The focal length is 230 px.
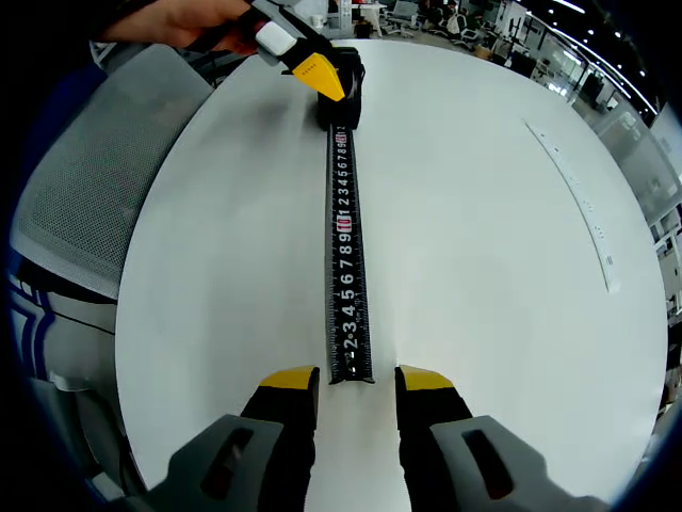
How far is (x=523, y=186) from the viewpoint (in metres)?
0.19

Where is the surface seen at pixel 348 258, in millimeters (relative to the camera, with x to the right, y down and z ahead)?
(-1, -2, 144)

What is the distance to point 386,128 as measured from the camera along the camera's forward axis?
216 millimetres

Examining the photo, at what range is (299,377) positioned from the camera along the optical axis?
8.9 centimetres

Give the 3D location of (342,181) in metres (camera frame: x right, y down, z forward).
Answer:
(-0.006, -0.062, 0.170)

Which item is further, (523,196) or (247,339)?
(523,196)

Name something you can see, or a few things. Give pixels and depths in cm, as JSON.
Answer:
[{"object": "blade", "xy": [351, 368], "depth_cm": 11.7}]

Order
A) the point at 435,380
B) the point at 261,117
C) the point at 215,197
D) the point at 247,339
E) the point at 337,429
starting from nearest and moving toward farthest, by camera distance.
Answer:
the point at 435,380
the point at 337,429
the point at 247,339
the point at 215,197
the point at 261,117

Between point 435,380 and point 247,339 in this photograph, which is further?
point 247,339

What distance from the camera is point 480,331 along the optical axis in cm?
14.1

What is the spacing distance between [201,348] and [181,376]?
0.04 meters

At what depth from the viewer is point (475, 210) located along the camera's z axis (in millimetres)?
177

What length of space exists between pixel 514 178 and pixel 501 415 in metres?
0.24

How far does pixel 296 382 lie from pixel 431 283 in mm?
112

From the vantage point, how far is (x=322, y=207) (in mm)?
177

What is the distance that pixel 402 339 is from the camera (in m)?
0.14

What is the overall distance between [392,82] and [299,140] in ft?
0.66

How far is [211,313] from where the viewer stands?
147 millimetres
